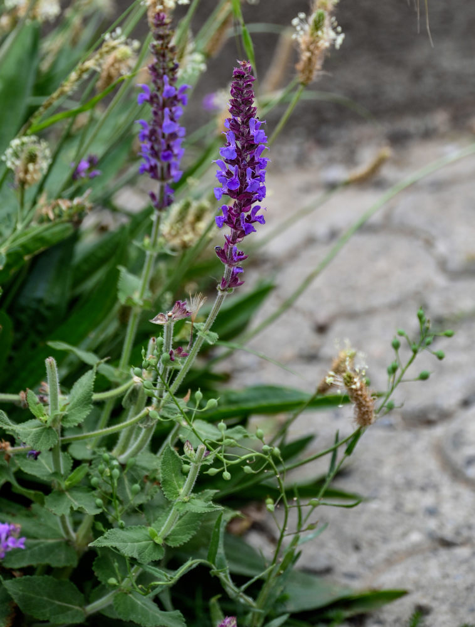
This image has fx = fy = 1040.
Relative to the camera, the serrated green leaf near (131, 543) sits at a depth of 47 centimeters.
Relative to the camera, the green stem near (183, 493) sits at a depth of 46 centimeters.
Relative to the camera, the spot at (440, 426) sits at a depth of 79 centimeters.
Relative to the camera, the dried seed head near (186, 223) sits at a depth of 63 centimeters.
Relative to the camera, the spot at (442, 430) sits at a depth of 78 centimeters.
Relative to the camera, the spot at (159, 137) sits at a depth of 50 centimeters.
